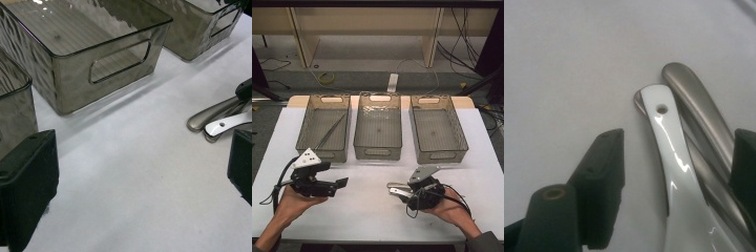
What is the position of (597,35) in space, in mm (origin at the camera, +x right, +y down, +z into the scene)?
(-20, -57, 166)

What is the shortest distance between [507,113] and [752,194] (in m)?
0.13

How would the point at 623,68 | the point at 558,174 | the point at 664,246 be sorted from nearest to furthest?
the point at 664,246 → the point at 558,174 → the point at 623,68

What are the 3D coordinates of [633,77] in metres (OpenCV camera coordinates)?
(0.002, -0.029, 0.153)

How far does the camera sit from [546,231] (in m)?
0.06

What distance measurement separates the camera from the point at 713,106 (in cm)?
13.9

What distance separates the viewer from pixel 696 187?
10.9 centimetres

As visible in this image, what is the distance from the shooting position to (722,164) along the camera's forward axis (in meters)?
0.13

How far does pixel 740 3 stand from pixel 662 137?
114 mm

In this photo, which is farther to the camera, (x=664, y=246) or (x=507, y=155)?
(x=507, y=155)

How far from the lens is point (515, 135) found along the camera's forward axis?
0.14 m

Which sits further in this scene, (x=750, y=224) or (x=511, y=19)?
(x=511, y=19)

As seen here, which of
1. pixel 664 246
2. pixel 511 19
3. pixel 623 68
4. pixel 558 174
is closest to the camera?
pixel 664 246

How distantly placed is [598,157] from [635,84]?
79 millimetres

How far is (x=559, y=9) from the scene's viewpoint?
0.18 meters

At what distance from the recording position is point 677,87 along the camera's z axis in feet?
0.47

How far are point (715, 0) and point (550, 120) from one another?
13.5cm

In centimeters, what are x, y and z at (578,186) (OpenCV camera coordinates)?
(-1.4, 1.6, 7.0)

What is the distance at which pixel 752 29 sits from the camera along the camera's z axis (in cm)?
16.1

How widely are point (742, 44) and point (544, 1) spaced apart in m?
0.14

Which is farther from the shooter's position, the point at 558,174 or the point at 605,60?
the point at 605,60

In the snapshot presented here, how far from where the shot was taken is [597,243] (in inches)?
2.84
